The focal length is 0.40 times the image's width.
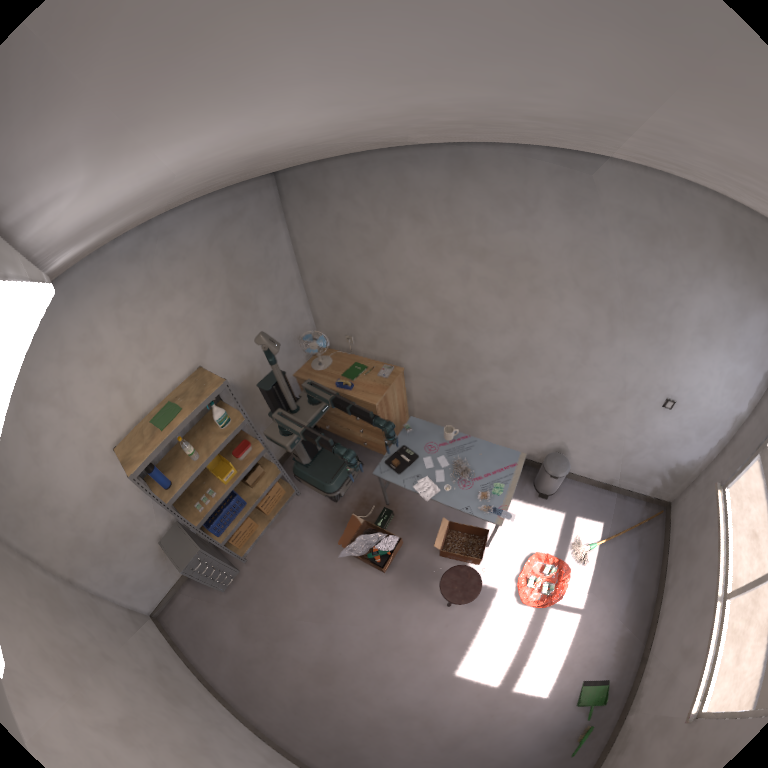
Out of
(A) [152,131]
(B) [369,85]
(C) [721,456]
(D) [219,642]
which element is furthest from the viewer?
(D) [219,642]

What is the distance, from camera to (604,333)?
1.546 meters

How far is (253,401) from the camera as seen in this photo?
256.2 centimetres

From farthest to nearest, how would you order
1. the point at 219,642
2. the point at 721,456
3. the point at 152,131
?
the point at 219,642 > the point at 721,456 > the point at 152,131

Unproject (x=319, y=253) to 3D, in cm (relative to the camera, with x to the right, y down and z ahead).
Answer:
(-53.1, -107.5, 235.0)

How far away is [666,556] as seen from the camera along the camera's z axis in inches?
61.92

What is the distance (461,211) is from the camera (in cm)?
157.3

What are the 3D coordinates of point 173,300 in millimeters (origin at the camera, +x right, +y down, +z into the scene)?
(-1407, -558, 1678)

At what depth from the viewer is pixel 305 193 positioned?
1999 millimetres

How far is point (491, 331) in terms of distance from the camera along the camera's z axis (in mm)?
2020

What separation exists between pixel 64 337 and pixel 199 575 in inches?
77.53

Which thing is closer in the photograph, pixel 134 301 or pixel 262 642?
pixel 134 301

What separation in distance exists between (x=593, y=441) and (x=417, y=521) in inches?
64.25

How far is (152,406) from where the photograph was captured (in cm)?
171.7

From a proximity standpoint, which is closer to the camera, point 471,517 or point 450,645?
point 450,645

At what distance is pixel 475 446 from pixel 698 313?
183.9cm

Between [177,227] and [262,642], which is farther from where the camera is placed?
[262,642]

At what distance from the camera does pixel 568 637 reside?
1.459m

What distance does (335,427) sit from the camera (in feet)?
10.253

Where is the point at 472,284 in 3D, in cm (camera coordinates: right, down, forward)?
(57.1, -64.2, 186.6)

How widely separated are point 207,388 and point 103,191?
189.1 cm

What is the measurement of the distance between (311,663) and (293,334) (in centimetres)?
284.9

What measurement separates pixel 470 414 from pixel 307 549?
1.880m
